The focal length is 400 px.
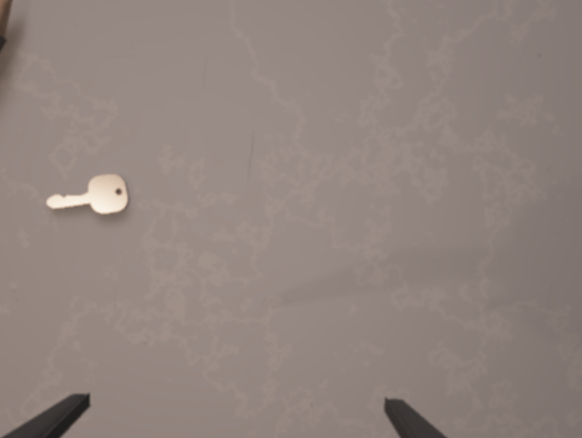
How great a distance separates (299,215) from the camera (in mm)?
235

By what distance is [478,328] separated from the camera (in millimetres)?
241

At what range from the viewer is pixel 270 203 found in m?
0.233

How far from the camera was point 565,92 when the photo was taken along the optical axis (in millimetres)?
251

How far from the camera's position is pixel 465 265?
242mm

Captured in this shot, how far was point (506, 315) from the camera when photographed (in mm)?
243

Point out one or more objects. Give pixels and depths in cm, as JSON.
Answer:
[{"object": "key", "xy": [97, 195], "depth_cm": 22.2}]

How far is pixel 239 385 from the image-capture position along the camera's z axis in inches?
8.94

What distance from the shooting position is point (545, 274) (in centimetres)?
24.6
